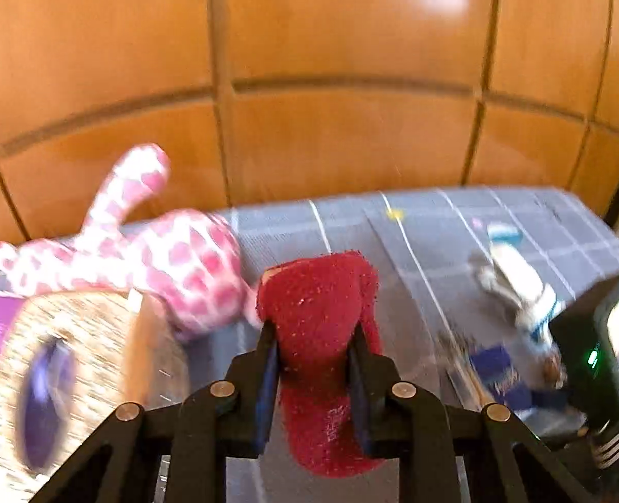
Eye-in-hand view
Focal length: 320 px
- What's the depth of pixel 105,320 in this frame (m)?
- ~0.147 m
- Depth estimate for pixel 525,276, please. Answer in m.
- ~0.257 m
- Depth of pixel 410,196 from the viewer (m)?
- ~0.442 m
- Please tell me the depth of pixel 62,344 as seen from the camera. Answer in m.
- ~0.128 m
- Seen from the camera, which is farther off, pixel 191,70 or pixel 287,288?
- pixel 191,70
